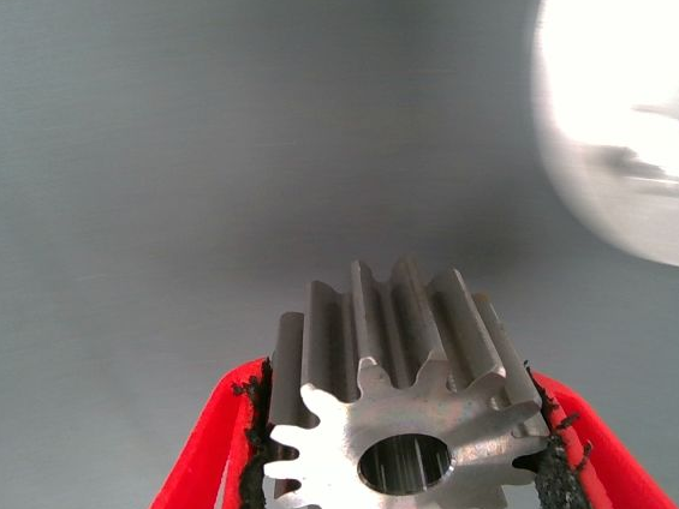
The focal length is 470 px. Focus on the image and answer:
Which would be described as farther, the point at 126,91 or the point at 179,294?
the point at 179,294

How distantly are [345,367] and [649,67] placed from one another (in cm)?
10.8

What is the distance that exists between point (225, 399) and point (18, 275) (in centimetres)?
10.8

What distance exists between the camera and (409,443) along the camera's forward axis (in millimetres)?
84

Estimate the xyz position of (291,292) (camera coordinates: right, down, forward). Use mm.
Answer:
(-16, 12, 154)

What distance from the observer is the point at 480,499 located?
0.082 meters

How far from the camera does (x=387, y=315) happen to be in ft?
0.274

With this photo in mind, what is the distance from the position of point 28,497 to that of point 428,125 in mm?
229

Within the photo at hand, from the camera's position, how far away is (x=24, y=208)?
136 mm

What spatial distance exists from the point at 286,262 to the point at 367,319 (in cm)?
7.6

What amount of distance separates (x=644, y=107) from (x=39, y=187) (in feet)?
0.544

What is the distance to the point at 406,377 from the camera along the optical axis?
0.235 ft

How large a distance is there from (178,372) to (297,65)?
4.51 inches

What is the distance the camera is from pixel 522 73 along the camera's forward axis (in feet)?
0.396

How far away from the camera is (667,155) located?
0.419 feet

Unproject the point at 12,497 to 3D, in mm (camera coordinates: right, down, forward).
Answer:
(-144, 107, 204)

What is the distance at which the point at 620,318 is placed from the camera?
165mm

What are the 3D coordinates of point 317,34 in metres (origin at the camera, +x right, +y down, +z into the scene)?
(-0.005, -0.054, 0.116)

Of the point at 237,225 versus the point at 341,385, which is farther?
the point at 237,225

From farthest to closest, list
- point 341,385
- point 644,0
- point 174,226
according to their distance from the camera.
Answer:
point 174,226, point 644,0, point 341,385

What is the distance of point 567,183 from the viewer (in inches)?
5.35

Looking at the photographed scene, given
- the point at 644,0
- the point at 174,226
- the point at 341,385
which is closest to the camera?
the point at 341,385

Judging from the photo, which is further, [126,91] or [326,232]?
[326,232]
